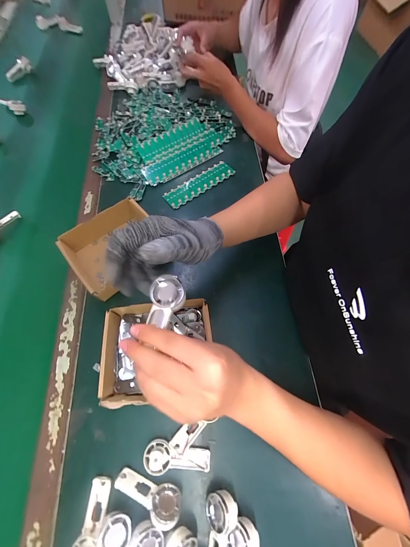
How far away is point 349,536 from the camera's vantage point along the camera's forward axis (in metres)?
0.30

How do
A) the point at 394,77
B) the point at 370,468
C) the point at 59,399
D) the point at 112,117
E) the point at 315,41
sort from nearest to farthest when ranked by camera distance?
1. the point at 394,77
2. the point at 370,468
3. the point at 59,399
4. the point at 315,41
5. the point at 112,117

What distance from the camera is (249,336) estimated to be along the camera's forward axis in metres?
0.39

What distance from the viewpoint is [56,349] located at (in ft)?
1.25

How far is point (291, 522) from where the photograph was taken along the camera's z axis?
29.9 centimetres

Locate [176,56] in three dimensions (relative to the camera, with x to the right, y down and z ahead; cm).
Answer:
(-8.1, -60.3, 62.0)

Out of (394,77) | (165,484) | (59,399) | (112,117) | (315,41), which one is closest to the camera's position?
(394,77)

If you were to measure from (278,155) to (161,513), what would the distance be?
2.466ft

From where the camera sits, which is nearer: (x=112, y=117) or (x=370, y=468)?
(x=370, y=468)

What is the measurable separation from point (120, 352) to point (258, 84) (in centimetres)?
74.5

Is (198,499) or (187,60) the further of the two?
(187,60)

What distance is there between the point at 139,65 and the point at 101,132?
0.838 ft

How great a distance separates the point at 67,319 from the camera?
0.40 metres

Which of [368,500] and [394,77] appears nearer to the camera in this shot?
[394,77]

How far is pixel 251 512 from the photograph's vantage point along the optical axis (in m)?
0.30

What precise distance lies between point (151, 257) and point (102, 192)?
400 mm

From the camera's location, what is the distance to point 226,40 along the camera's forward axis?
2.227 feet

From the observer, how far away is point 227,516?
0.929 feet

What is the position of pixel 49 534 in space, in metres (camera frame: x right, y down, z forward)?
(-0.209, 0.349, 0.290)

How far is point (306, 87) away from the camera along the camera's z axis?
48.1cm

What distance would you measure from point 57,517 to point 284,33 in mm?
991

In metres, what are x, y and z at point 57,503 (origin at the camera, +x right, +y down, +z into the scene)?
(-0.204, 0.319, 0.300)

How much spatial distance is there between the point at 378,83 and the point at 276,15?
48.2cm
